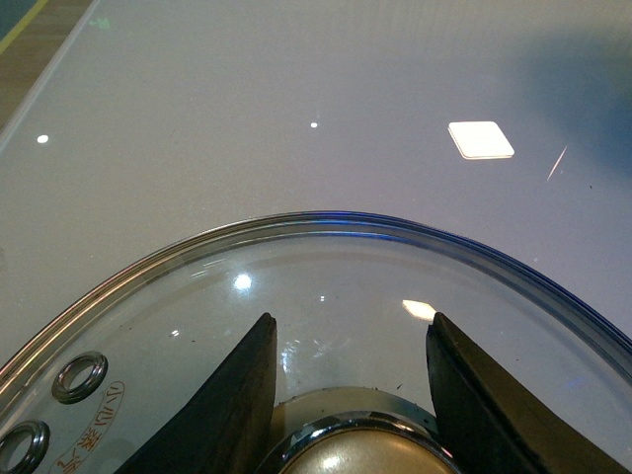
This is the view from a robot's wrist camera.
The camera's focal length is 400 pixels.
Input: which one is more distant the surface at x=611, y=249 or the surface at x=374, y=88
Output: the surface at x=374, y=88
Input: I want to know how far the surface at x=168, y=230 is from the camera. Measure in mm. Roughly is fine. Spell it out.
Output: one hundred ninety millimetres
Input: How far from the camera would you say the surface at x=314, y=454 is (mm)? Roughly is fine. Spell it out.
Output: seventy-four millimetres
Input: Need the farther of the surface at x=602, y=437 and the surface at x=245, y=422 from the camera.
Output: the surface at x=602, y=437
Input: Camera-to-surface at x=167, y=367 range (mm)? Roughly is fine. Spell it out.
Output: one hundred forty-three millimetres
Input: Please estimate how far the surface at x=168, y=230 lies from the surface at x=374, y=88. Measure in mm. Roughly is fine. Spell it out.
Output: one hundred eighty-one millimetres
